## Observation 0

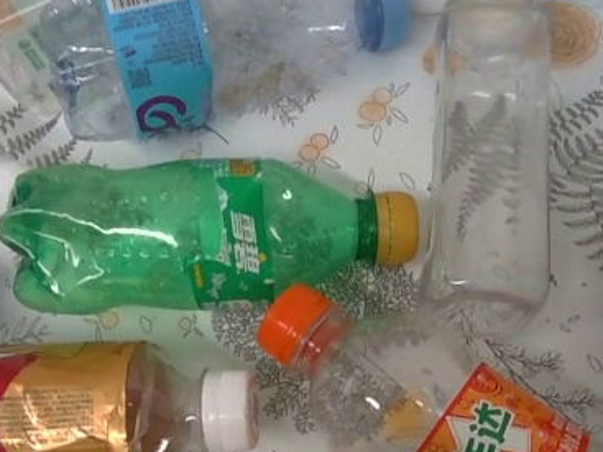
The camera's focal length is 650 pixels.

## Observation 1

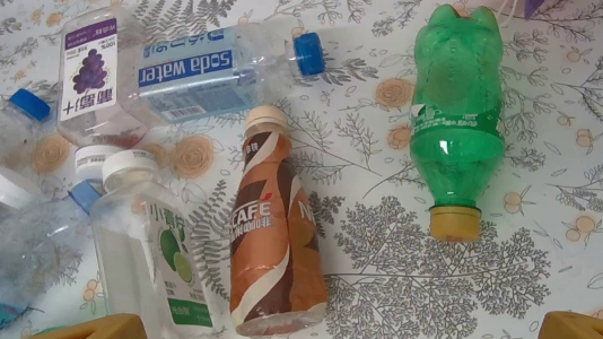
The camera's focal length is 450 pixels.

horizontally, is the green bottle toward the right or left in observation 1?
right
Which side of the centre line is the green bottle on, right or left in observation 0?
left
